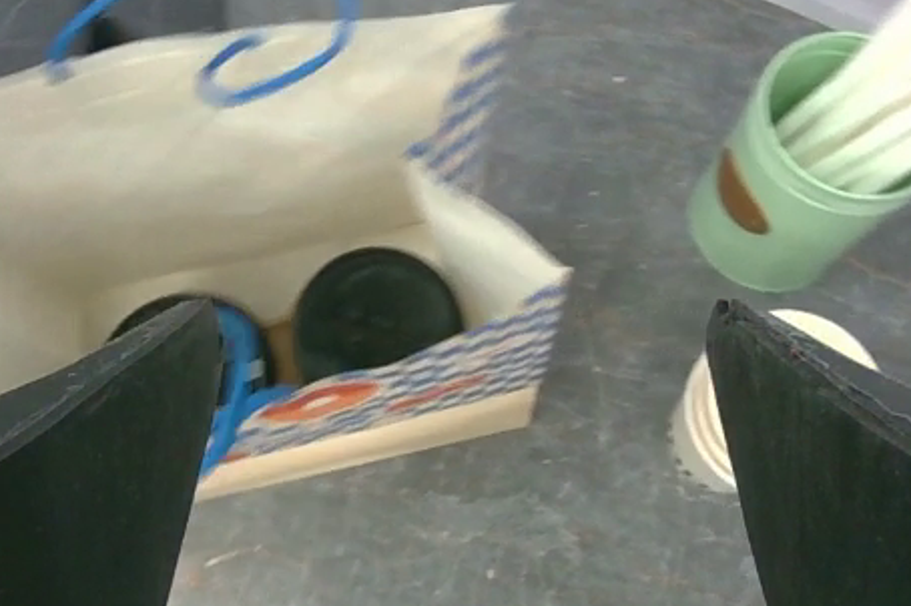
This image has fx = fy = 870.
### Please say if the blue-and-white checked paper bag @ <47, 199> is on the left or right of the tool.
Relative to my fingers, the blue-and-white checked paper bag is on my left.

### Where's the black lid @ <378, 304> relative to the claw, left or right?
With respect to the fingers, the black lid @ <378, 304> is located on the left.

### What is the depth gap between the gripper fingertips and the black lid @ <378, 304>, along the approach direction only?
The remaining forward travel before the fingers are even with the black lid @ <378, 304> is 16.3 cm.

